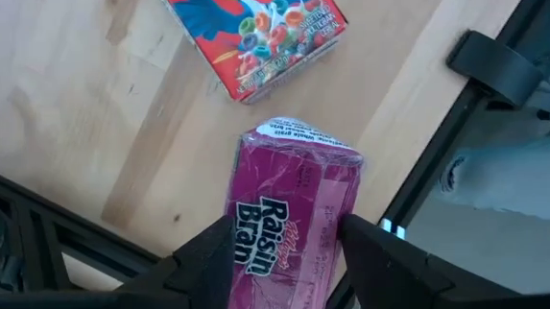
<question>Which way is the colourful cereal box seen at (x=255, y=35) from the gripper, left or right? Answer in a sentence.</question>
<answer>For alignment with the colourful cereal box seen at (x=255, y=35), the direction of travel is left.</answer>
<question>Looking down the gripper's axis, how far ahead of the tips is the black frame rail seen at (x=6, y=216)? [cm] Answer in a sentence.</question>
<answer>The axial distance from the jaws to the black frame rail seen at (x=6, y=216) is 8.7 cm.</answer>
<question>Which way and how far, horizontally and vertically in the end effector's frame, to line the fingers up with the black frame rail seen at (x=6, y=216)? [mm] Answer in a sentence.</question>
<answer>In the gripper frame, pointing the fingers straight at the black frame rail seen at (x=6, y=216) calls for a shift of 179 mm left and 44 mm down.</answer>
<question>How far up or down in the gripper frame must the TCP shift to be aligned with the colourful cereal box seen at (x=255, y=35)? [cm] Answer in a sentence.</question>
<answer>For the arm to point straight at the colourful cereal box seen at (x=255, y=35), its up/down shift in the gripper's frame is 6.7 cm up.</answer>
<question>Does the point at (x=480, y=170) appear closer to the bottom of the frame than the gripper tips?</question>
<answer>No.</answer>
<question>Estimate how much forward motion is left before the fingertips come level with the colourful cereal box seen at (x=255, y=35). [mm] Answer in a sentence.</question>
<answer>For the fingertips to be even with the colourful cereal box seen at (x=255, y=35), the arm must advance 85 mm.</answer>
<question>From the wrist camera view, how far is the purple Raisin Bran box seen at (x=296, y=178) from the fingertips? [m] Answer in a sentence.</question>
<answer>The straight-line distance between the gripper tips and the purple Raisin Bran box seen at (x=296, y=178) is 0.019 m.</answer>
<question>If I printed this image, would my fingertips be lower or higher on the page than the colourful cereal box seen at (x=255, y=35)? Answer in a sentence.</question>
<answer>The fingertips are lower in the image.</answer>
